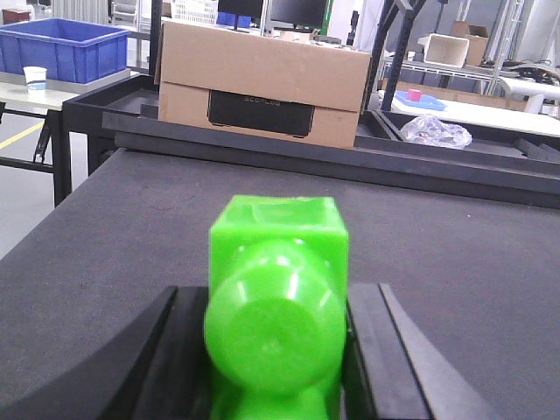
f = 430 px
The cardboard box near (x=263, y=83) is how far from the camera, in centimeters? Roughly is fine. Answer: 95 cm.
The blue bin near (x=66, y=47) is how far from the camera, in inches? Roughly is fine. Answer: 56 in.
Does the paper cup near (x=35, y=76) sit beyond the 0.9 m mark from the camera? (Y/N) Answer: Y
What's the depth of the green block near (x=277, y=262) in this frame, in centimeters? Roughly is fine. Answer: Close to 8 cm.
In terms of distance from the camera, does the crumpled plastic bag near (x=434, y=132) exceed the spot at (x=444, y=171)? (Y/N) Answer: Y
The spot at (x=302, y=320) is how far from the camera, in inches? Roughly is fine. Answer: The depth is 3 in.
